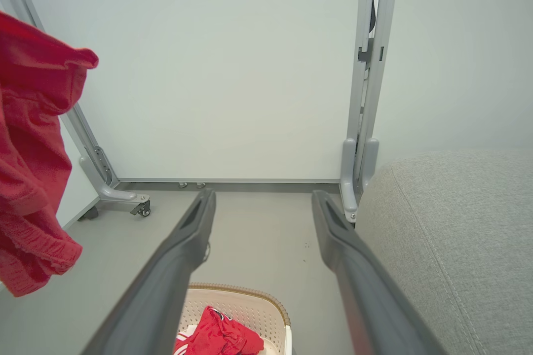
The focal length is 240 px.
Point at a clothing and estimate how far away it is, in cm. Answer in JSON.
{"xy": [12, 83], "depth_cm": 16.0}
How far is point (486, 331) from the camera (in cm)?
21.4
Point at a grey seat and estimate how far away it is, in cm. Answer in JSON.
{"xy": [464, 223], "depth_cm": 30.5}
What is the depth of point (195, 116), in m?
0.829
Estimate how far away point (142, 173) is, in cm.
101.3
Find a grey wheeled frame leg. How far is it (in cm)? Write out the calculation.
Pixel: (113, 195)
Edges: (84, 171), (148, 212)
Size in the image = √((148 − 84)² + (212 − 171)²) = 76 px
True size ≈ 27.5 cm
Distance from the camera = focal length × true size ÷ size in the image = 240 × 27.5 ÷ 76 = 86.8 cm
